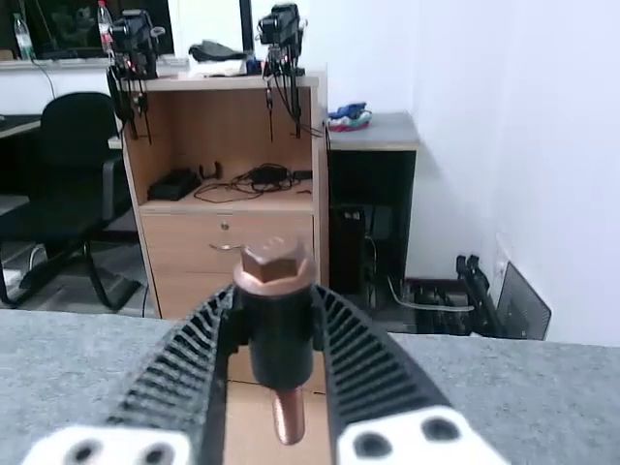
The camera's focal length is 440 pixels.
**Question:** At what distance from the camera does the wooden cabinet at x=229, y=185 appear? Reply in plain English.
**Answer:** The distance between the lens and the wooden cabinet at x=229, y=185 is 1.291 metres.

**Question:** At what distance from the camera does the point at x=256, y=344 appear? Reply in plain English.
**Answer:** The distance between the lens and the point at x=256, y=344 is 0.128 metres.

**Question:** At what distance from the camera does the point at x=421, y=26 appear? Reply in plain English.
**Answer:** The distance between the lens and the point at x=421, y=26 is 1.491 metres.

